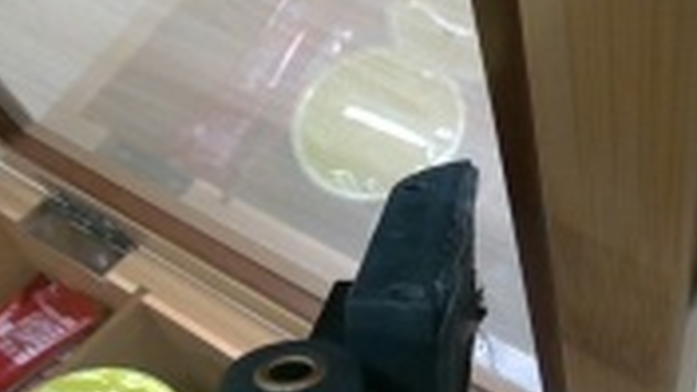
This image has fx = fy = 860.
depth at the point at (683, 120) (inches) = 2.4
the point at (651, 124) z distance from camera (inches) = 2.5
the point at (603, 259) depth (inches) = 3.2
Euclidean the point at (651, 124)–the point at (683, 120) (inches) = 0.1
